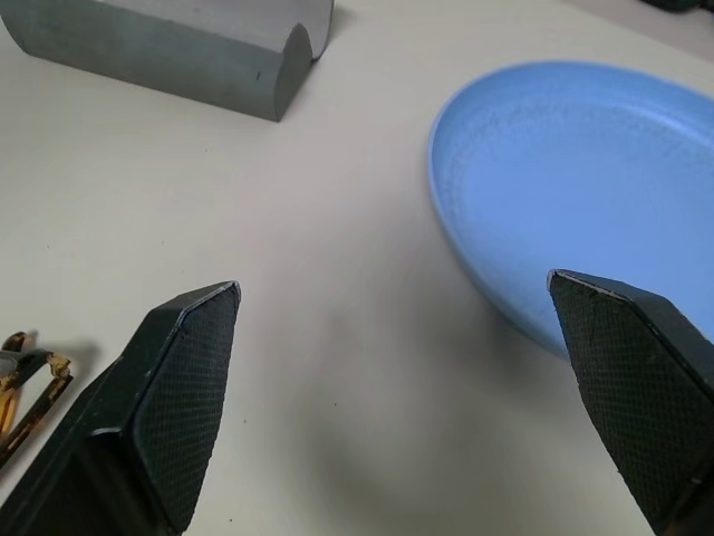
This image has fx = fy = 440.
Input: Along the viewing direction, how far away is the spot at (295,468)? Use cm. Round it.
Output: 13 cm
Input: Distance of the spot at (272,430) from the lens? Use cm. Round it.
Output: 14 cm
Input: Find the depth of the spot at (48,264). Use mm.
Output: 169 mm
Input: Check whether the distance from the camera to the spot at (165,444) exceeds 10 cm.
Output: Nope
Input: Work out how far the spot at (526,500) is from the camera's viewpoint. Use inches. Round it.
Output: 5 in
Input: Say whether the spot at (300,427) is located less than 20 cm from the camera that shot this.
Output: Yep
